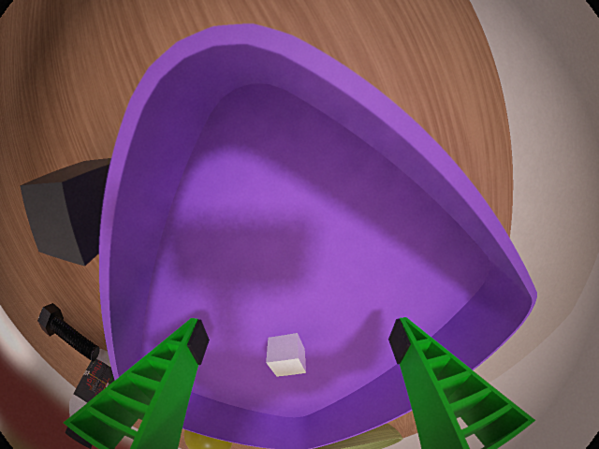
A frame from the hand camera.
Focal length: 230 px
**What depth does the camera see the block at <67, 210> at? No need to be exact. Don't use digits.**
Five centimetres.

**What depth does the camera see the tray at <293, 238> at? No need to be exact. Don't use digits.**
Ten centimetres.

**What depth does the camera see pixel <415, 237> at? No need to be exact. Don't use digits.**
Ten centimetres.

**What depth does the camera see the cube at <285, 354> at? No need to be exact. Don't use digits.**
Eleven centimetres.

